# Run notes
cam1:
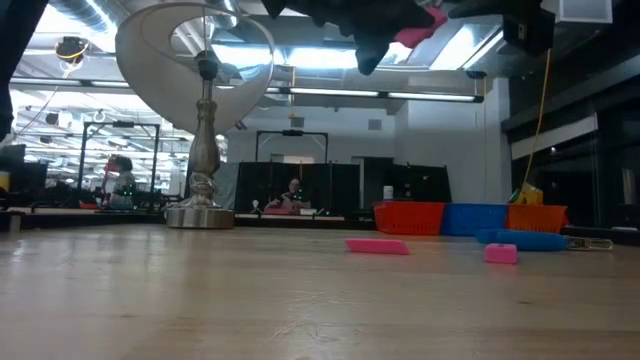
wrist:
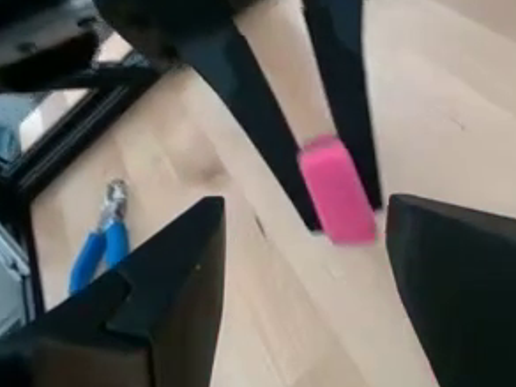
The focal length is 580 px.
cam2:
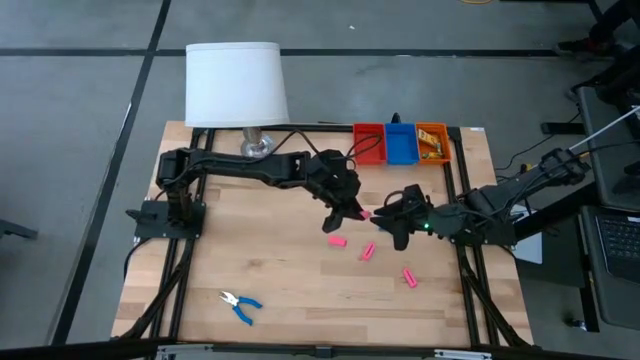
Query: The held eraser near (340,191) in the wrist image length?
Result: 2.8 cm
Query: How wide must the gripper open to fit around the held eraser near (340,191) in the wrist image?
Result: 1.3 cm
